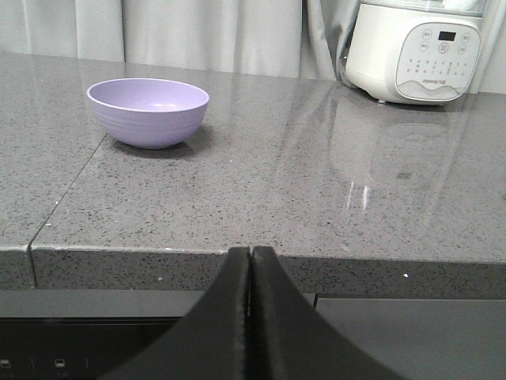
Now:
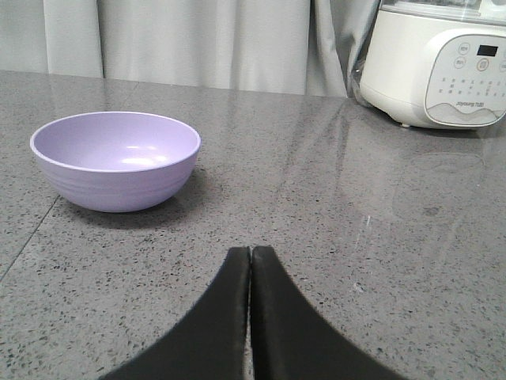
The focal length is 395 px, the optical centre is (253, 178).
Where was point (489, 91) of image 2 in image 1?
[449, 70]
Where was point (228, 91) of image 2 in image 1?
[231, 74]
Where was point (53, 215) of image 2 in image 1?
[102, 149]
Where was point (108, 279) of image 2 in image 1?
[146, 183]
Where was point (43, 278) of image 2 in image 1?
[102, 181]
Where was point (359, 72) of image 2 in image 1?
[345, 58]
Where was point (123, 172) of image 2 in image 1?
[155, 112]
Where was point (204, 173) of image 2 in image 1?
[211, 129]
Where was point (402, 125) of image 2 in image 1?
[379, 101]
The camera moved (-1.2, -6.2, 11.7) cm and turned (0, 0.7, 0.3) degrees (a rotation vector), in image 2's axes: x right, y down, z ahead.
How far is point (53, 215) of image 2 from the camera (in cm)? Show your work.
Same point in image 1: (102, 149)
Lens distortion: small
With the camera's turn undone = (102, 149) rotated by (0, -0.7, -0.3) degrees = (96, 150)
Parallax in y = 150 - 215 = -65 px
Pixels from centre = 150 - 178 = -28 px
Depth = (focal length * move down - pixels from centre * move ahead) / parallax = (395 * (-6.2) - (-28) * 11.7) / (-65) = (-2449 - (-327.6)) / (-65) = -2121.4 / (-65) = 32.6 cm
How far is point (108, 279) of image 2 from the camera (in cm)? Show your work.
Same point in image 1: (146, 183)
Lens distortion: small
With the camera's turn undone = (146, 183) rotated by (0, -0.7, -0.3) degrees = (141, 184)
Parallax in y = 184 - 279 = -95 px
Pixels from centre = 184 - 178 = 6 px
Depth = (focal length * move down - pixels from centre * move ahead) / parallax = (395 * (-6.2) - 6 * 11.7) / (-95) = (-2449 - 70.2) / (-95) = -2519.2 / (-95) = 26.5 cm
